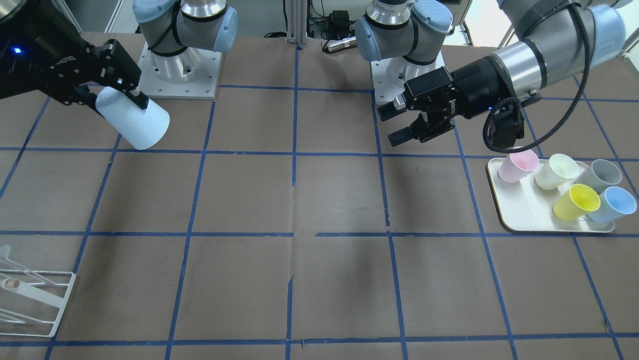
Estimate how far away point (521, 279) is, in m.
0.83
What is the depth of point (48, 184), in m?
0.89
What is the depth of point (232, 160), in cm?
94.9
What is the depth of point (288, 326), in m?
0.75
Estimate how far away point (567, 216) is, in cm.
88.3
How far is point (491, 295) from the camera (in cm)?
80.1
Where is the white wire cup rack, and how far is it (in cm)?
(32, 304), 73.9 cm
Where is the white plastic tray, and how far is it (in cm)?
(523, 206), 91.7 cm
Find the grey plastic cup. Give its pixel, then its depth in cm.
(600, 175), 91.1 cm
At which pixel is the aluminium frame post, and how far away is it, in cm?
(297, 10), 109.1 cm
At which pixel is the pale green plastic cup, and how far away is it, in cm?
(559, 168), 93.2 cm
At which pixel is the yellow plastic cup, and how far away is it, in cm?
(575, 204), 85.0 cm
